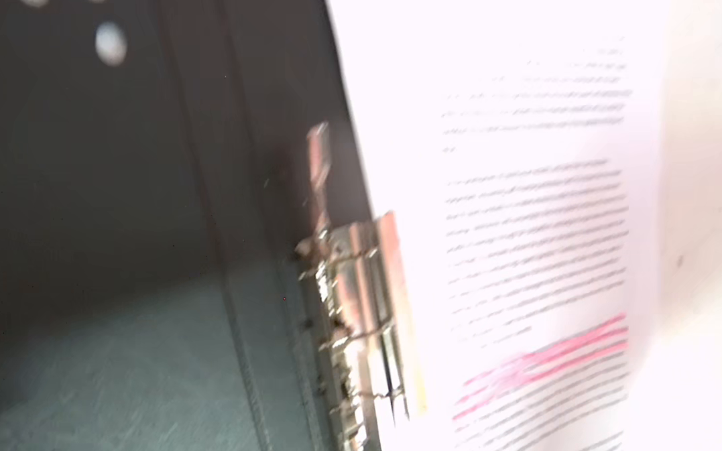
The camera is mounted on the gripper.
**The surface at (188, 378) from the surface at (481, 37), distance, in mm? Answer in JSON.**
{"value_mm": 176}

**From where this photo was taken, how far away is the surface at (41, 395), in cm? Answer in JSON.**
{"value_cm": 10.3}

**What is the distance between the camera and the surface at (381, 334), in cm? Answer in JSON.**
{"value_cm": 15.4}

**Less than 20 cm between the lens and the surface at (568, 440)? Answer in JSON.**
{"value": false}

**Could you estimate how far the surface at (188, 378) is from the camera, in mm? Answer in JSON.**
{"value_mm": 130}

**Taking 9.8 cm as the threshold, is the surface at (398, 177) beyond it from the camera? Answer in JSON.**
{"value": true}

